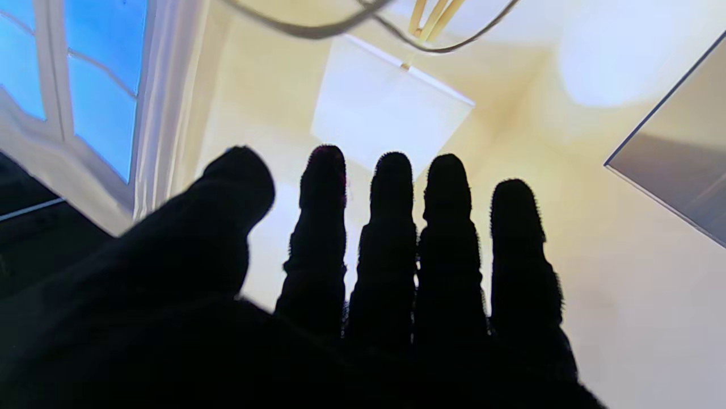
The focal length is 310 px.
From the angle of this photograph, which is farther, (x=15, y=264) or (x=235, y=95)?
(x=15, y=264)

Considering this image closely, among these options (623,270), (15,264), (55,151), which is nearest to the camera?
(623,270)

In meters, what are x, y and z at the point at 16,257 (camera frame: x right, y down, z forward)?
(-2.359, 0.385, 2.046)

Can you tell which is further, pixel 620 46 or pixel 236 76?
pixel 236 76

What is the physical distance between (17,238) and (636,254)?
3402 millimetres

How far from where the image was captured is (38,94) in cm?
67.2

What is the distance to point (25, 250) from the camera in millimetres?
2106

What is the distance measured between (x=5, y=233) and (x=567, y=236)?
10.861ft

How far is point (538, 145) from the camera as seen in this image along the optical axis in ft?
1.463

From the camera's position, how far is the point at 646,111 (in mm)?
407

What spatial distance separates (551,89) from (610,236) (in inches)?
9.19

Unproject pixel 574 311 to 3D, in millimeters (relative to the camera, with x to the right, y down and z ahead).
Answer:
(339, 180, 500)

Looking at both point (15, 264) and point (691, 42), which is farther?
point (15, 264)

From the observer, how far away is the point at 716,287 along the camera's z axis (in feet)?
1.408

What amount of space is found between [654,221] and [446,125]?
0.325 meters

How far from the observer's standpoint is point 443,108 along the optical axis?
0.459m

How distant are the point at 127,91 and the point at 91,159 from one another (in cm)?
21.8

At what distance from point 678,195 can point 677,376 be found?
293mm

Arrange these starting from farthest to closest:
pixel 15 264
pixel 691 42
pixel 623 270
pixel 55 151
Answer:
pixel 15 264, pixel 55 151, pixel 623 270, pixel 691 42

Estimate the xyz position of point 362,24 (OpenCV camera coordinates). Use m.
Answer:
(-0.005, -0.256, 0.452)

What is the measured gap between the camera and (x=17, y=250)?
2.100m

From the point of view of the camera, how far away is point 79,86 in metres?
0.629

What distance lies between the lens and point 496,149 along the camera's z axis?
46.0cm
